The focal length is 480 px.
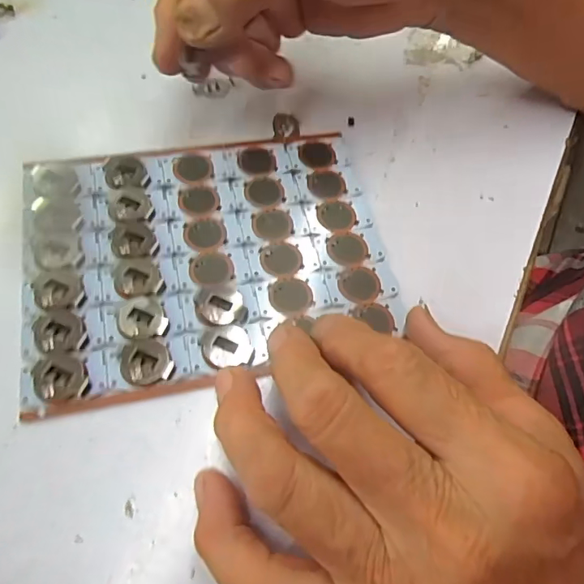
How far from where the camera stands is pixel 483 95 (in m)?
0.277

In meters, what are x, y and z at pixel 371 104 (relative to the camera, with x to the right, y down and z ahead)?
(0.044, -0.103, 0.263)

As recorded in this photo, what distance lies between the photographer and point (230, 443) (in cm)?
14.7

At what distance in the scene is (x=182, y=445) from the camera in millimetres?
168

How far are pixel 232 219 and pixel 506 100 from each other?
18.1 cm

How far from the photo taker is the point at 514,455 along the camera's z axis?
122 millimetres

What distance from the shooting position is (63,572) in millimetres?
146

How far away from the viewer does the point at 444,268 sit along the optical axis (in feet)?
0.696

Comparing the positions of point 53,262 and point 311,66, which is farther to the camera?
point 311,66

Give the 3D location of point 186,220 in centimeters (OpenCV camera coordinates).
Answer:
(-4.7, -3.2, 21.2)

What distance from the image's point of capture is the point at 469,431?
128mm

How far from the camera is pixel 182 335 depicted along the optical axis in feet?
0.614

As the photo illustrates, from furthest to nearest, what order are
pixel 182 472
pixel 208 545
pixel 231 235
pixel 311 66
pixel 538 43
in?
1. pixel 311 66
2. pixel 538 43
3. pixel 231 235
4. pixel 182 472
5. pixel 208 545

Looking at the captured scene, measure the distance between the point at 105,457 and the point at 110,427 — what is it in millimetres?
11

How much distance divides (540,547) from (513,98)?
0.248 meters

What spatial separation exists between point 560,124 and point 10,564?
0.322 metres

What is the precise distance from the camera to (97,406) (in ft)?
0.563

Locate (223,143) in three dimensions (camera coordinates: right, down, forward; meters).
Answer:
(-0.034, -0.073, 0.234)

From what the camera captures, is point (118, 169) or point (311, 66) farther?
point (311, 66)

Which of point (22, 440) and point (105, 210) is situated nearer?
point (22, 440)

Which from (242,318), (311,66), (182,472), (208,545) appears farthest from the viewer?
(311,66)

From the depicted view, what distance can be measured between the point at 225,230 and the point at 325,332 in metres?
0.068
